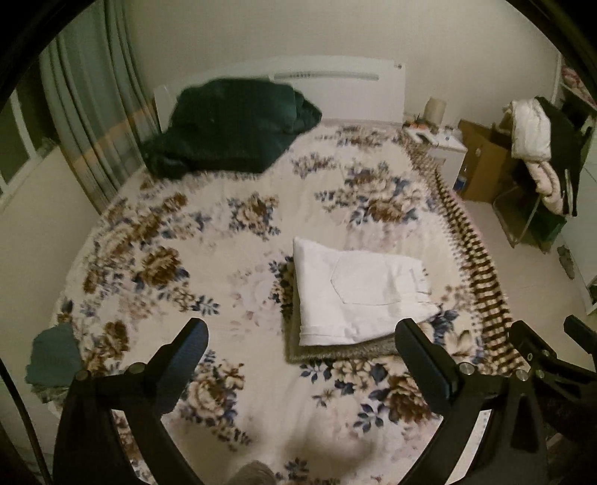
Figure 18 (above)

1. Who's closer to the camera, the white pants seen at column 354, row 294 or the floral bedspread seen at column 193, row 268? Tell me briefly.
The white pants are closer.
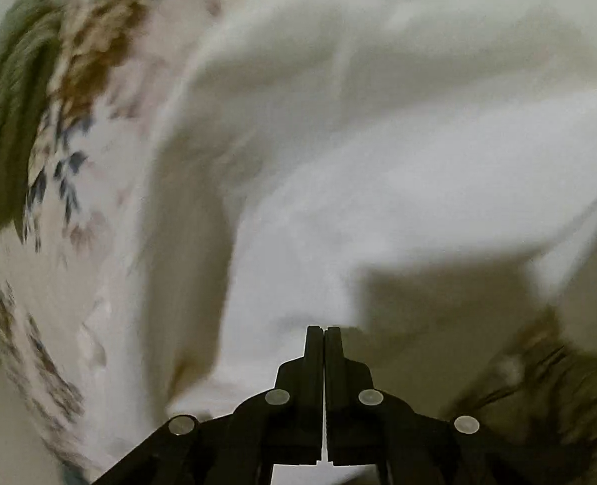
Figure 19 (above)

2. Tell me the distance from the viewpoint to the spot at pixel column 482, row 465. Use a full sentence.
The spot at pixel column 482, row 465 sits about 4.4 centimetres away.
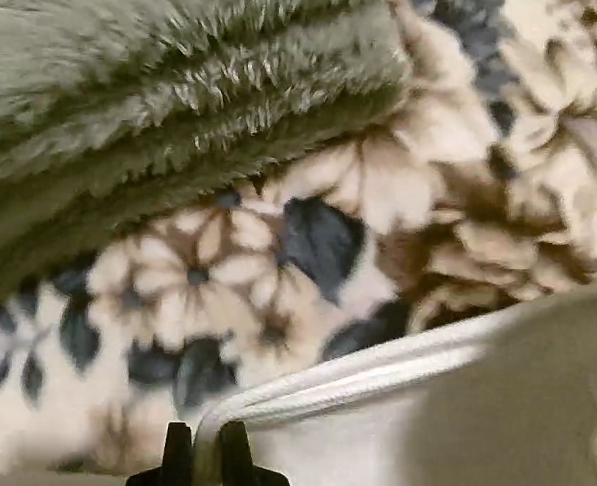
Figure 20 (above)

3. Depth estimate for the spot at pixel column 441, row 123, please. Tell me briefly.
I'd estimate 31.5 centimetres.
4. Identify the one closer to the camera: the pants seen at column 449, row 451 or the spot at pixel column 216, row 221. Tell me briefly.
That would be the pants seen at column 449, row 451.
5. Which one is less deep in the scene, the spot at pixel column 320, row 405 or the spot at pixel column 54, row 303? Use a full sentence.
The spot at pixel column 320, row 405 is closer to the camera.
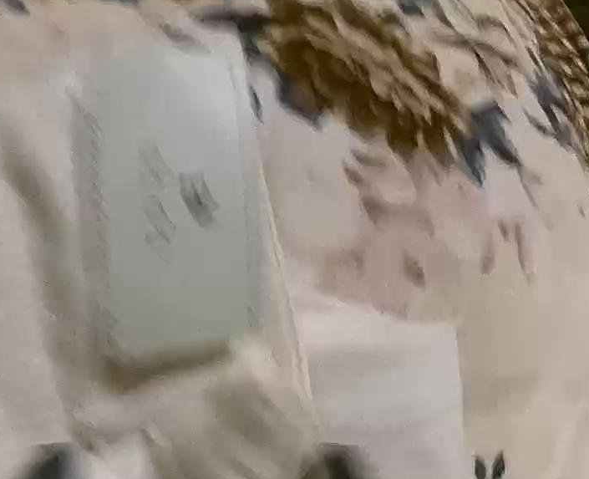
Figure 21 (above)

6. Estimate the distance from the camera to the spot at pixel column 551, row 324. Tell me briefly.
It's roughly 32.0 centimetres from the lens.
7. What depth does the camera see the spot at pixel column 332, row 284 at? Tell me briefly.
About 25.6 centimetres.
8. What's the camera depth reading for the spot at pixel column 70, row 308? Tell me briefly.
I'd estimate 19.6 centimetres.
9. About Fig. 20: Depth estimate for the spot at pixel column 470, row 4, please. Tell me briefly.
It's 37.9 centimetres away.
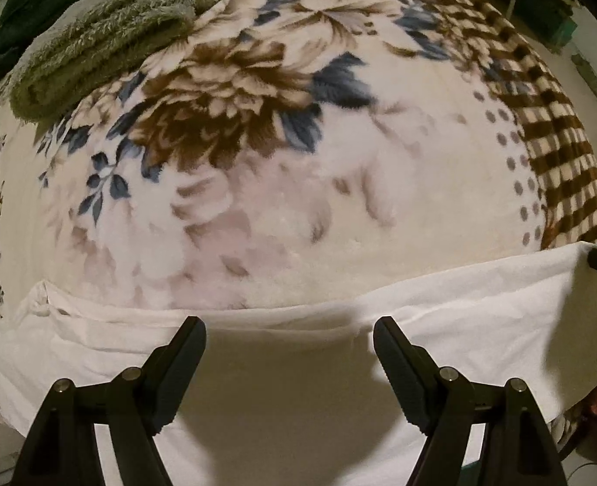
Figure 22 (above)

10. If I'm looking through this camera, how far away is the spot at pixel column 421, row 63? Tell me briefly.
Around 16.6 centimetres.
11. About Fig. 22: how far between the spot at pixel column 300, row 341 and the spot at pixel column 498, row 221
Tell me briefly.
Close to 16.3 centimetres.
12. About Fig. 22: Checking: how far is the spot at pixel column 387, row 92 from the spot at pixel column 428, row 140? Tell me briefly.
My estimate is 4.6 centimetres.
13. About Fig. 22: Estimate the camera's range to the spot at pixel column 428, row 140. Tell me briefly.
Roughly 15.8 centimetres.
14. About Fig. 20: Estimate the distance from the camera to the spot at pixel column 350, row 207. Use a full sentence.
The camera is 28.8 centimetres from the spot at pixel column 350, row 207.
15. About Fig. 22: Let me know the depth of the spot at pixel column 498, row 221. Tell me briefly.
Its depth is about 15.1 centimetres.
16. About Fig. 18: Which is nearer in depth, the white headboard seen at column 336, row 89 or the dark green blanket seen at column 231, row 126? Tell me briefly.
The dark green blanket.
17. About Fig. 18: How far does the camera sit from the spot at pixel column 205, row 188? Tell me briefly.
89.7 centimetres from the camera.
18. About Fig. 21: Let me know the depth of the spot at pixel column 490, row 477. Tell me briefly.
Roughly 26.6 centimetres.
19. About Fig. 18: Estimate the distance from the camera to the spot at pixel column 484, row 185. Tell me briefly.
I'd say 139.6 centimetres.
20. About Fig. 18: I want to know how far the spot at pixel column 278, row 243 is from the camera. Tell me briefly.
Looks like 69.3 centimetres.
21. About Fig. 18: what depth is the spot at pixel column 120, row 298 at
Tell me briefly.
Somewhere near 57.6 centimetres.
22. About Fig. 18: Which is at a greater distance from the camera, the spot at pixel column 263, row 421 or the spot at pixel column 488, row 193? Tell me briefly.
My answer is the spot at pixel column 488, row 193.
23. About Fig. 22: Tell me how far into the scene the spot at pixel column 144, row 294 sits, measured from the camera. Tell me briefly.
It's roughly 16.7 centimetres from the lens.
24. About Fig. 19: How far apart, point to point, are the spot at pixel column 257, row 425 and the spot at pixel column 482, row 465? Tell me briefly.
The distance is about 5.3 centimetres.
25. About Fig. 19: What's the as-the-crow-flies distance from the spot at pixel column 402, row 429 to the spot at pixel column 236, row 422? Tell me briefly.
My estimate is 4.0 centimetres.
